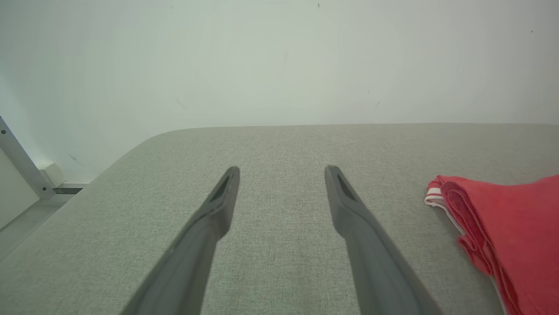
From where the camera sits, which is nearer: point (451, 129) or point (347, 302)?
point (347, 302)

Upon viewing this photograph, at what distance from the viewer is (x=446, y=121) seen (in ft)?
2.09

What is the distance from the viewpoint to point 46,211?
2.430 feet

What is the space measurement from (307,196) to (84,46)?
2.481 feet

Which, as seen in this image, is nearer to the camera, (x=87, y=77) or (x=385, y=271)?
(x=385, y=271)

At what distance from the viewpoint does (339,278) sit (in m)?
0.19

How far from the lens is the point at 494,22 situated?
0.50m

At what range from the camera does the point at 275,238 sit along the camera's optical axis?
0.22 metres

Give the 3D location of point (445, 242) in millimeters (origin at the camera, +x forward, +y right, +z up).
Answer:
(206, 166, -76)

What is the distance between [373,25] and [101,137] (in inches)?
35.23

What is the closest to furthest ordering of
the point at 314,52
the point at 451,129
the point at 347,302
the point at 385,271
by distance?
the point at 385,271
the point at 347,302
the point at 451,129
the point at 314,52

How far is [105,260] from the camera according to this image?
8.35 inches

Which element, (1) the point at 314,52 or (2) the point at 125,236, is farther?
(1) the point at 314,52

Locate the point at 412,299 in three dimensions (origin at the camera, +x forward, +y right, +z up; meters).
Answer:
(0.053, 0.034, -0.034)

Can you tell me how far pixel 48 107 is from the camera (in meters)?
0.65

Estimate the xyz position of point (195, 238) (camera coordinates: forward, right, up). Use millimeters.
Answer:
(68, -27, -23)

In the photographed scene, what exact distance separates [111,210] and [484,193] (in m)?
0.44

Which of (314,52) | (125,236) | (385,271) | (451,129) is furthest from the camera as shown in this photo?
(314,52)

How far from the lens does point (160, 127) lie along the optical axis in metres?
0.68

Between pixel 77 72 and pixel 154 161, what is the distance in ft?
1.68

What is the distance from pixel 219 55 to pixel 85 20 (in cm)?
36.9

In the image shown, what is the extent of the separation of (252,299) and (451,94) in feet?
2.43

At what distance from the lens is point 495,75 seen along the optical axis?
0.56 meters
